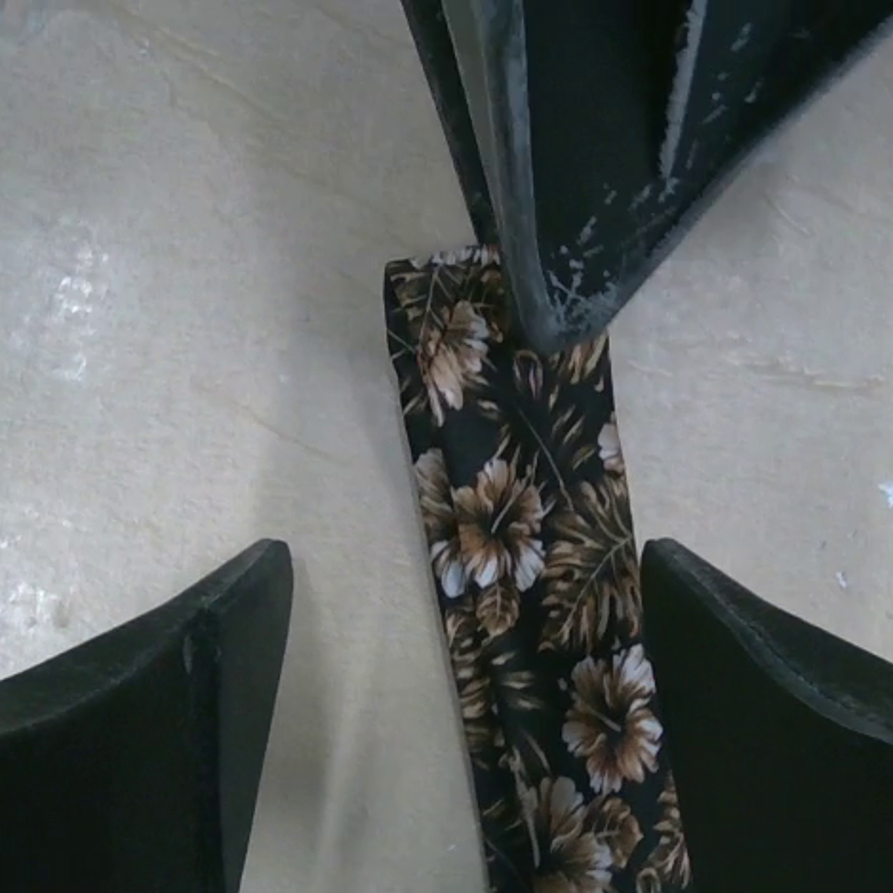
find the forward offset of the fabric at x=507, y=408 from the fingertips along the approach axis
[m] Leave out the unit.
0.018
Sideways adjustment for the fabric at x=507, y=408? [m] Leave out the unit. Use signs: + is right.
+0.007
